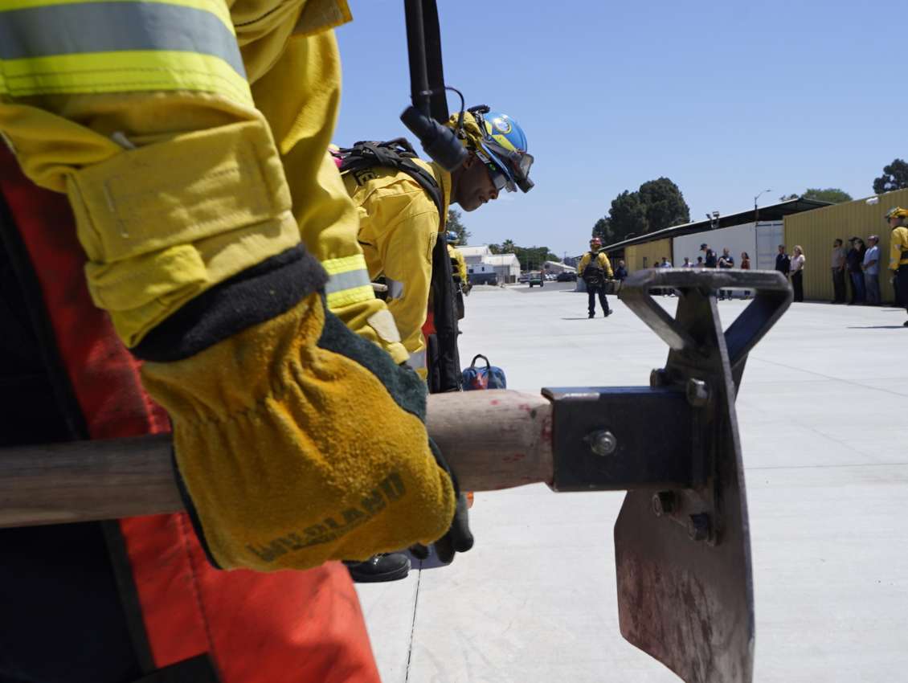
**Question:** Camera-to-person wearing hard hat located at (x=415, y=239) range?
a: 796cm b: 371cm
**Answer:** b

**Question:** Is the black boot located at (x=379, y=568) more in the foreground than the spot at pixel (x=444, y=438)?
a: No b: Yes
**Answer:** a

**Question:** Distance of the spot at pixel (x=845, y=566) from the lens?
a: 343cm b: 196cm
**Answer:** a

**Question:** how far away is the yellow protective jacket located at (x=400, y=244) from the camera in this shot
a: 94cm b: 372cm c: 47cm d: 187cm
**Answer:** b

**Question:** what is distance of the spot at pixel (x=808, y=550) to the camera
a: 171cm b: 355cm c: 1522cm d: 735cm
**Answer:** b

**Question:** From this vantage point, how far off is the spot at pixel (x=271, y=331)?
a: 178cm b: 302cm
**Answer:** a

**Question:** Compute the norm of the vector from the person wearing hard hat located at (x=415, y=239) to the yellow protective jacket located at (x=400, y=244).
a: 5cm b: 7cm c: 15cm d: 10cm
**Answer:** a

